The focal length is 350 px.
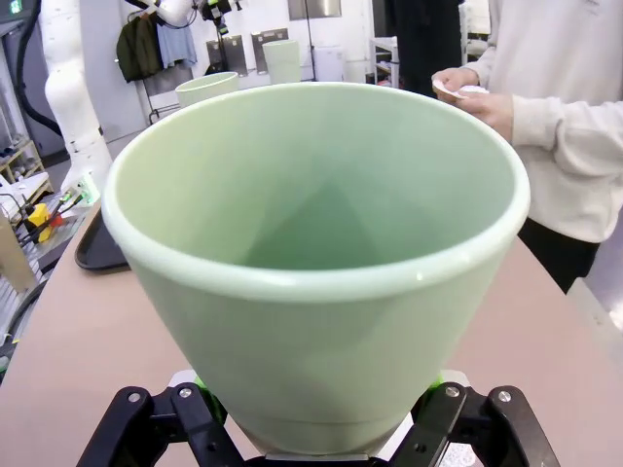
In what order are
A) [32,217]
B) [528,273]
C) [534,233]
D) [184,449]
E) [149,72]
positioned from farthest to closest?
1. [149,72]
2. [32,217]
3. [534,233]
4. [528,273]
5. [184,449]

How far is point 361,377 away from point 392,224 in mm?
68

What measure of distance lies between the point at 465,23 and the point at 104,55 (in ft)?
12.503

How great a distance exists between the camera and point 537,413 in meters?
0.199

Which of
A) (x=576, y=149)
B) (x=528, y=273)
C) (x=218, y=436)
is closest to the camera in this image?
(x=218, y=436)

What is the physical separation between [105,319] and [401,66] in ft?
7.613

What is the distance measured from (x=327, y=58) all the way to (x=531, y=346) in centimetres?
411.6

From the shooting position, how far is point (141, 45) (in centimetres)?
312.8

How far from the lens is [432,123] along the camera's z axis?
97 millimetres

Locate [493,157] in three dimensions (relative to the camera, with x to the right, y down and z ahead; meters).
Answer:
(0.045, -0.021, 0.078)

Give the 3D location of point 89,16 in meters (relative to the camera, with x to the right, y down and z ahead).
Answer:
(-2.559, -2.598, 2.848)

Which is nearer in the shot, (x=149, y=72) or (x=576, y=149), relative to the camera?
(x=576, y=149)

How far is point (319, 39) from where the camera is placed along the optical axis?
3.621m

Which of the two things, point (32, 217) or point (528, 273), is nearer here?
point (528, 273)

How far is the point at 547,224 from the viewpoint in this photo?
49.7 cm

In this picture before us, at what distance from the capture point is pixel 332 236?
135 mm

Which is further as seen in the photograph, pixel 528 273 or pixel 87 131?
pixel 87 131

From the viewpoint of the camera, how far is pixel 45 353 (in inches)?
11.29

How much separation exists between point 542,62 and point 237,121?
52.7 centimetres

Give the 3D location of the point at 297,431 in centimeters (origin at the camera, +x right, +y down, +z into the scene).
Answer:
(-0.4, 4.8, 8.2)

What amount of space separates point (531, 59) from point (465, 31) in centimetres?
269.5

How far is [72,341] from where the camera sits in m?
0.301

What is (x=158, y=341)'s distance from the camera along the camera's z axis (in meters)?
0.296
